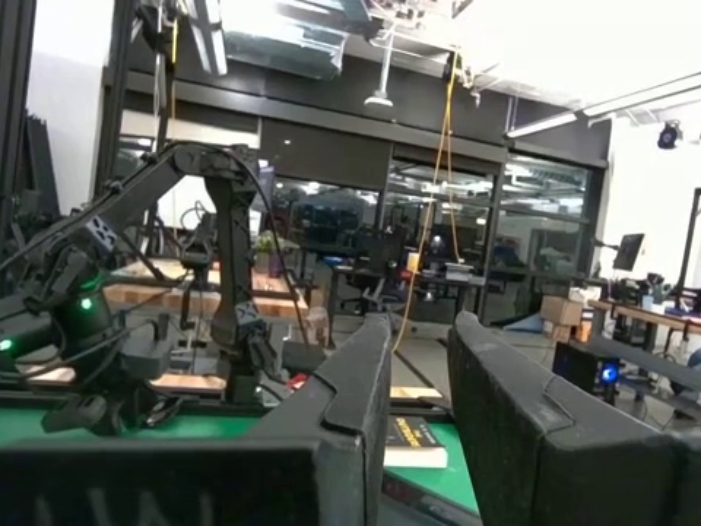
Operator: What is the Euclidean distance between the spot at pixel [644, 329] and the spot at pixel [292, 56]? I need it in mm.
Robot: 3486 millimeters
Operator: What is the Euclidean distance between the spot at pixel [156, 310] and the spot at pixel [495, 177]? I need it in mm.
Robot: 3934 millimeters
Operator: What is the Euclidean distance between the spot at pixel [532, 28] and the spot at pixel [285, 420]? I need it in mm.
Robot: 4152 millimeters
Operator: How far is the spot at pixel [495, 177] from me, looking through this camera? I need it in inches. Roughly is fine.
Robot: 186 inches
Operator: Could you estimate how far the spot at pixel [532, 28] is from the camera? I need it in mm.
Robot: 3524 millimeters
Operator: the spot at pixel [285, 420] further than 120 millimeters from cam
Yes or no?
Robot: no
